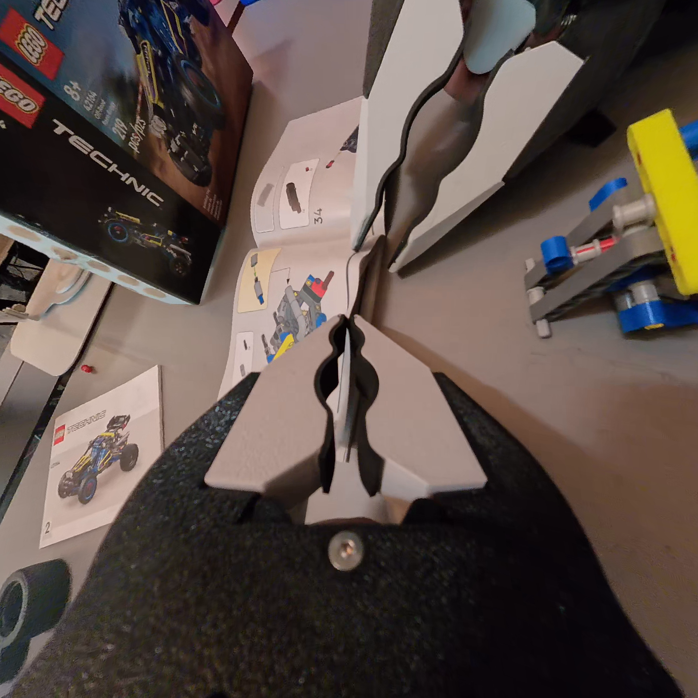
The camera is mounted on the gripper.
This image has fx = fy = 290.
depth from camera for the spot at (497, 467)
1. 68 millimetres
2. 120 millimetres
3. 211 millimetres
1
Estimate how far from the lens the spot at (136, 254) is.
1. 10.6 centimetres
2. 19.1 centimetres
2
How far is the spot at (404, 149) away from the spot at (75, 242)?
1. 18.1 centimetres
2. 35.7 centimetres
1
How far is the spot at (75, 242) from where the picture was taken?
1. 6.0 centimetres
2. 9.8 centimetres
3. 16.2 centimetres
3
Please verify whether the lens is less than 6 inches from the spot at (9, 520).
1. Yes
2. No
2
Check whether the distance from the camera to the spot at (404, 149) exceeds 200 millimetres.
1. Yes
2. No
2
